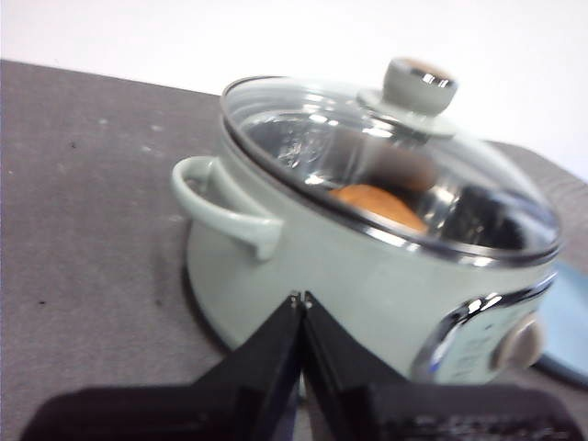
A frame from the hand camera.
<question>the depth at the side handle at (225, 205)? Use a full sentence.</question>
<answer>From the viewpoint of this photo, the side handle at (225, 205) is 22.5 centimeters away.</answer>
<question>which one closer to camera, point (150, 258) or point (514, 297)? Use a full sentence.</question>
<answer>Checking point (150, 258) against point (514, 297), the one with less depth is point (514, 297).</answer>
<question>Looking at this photo, what's the depth of point (36, 40)? Use a full sentence.</question>
<answer>The photo places point (36, 40) at a depth of 62.6 centimeters.</answer>
<question>What's the distance from my viewpoint to point (5, 310)? Use a full sentence.</question>
<answer>As far as I can tell, point (5, 310) is 25.9 centimeters from the camera.</answer>
<question>How far off is point (215, 248) from whoever took this picture? Use a full sentence.</question>
<answer>Looking through the camera, point (215, 248) is about 25.4 centimeters away.</answer>
<question>How far into the scene is point (412, 366), counting from the camera? Use a full sentence.</question>
<answer>Point (412, 366) is at a depth of 22.2 centimeters.</answer>
